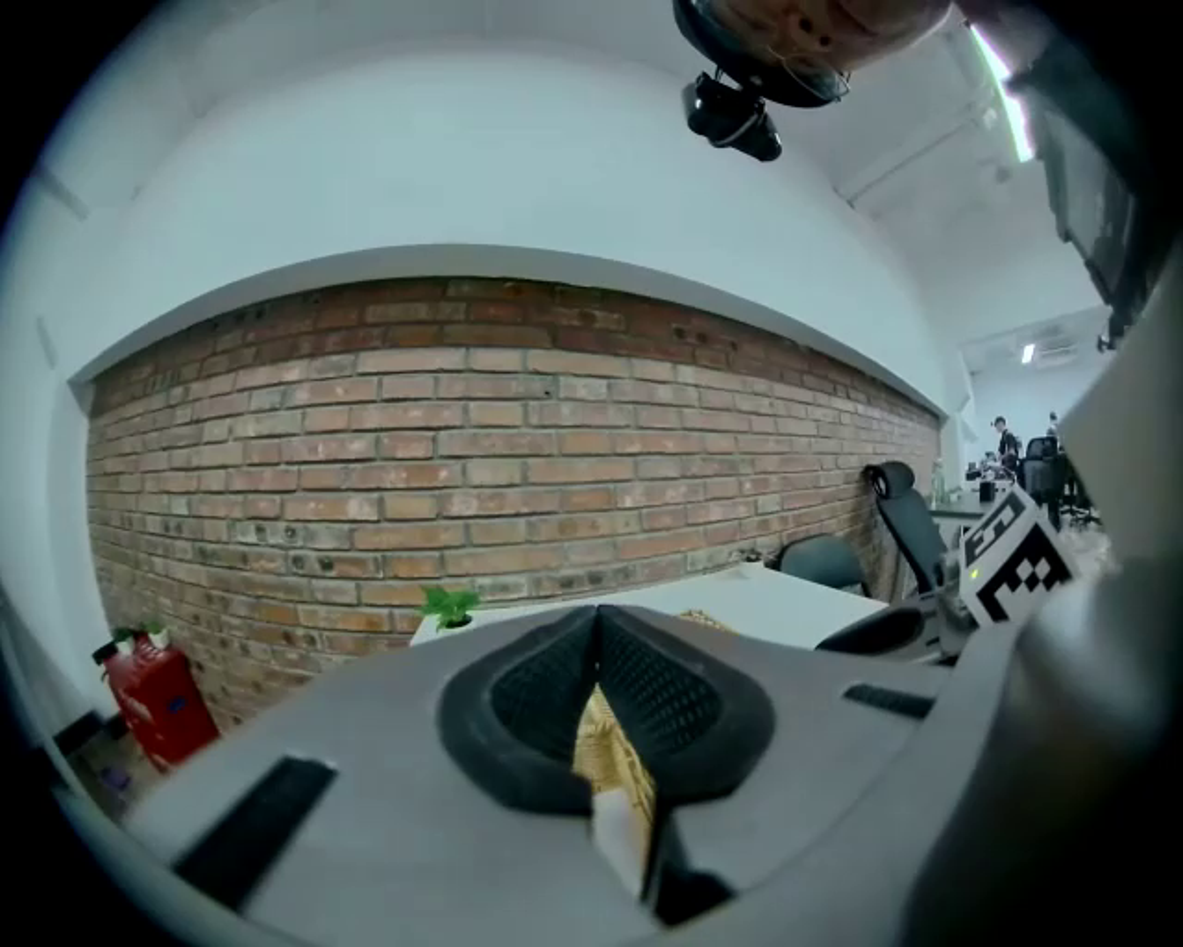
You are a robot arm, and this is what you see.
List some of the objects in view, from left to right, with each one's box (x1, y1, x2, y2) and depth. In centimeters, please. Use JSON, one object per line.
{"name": "green potted plant", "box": [421, 586, 481, 629], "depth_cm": 35.1}
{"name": "dark green chair", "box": [778, 535, 871, 597], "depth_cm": 68.6}

